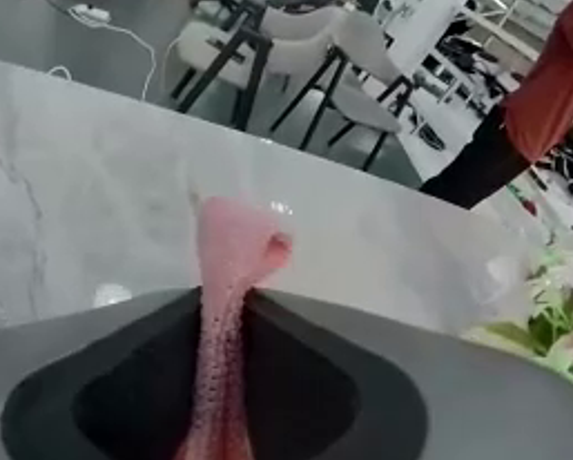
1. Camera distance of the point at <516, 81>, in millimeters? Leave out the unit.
1953
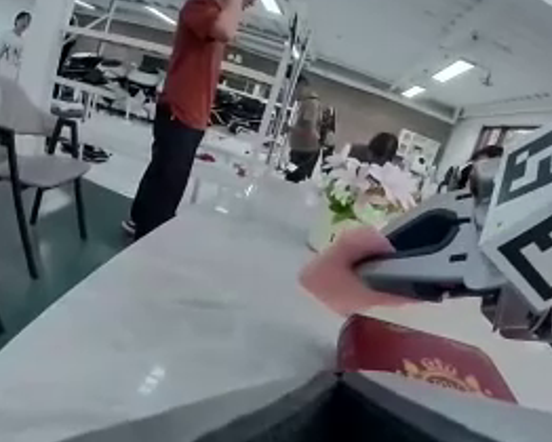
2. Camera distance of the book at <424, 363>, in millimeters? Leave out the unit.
248
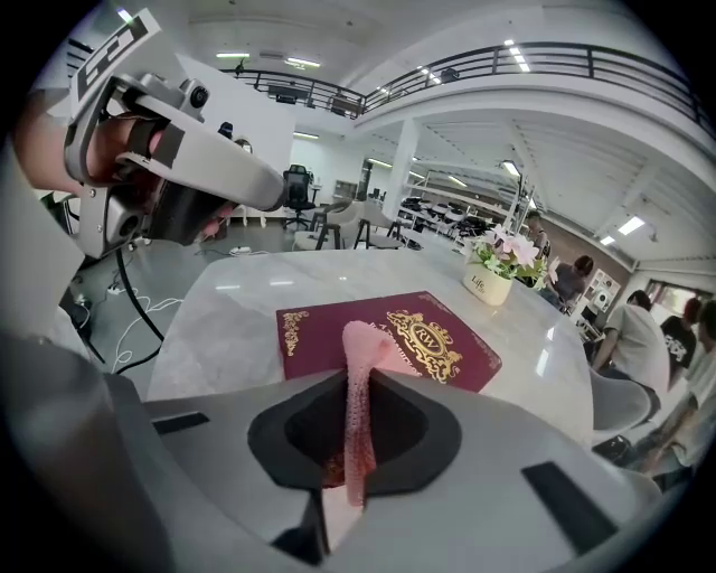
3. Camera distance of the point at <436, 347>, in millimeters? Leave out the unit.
163
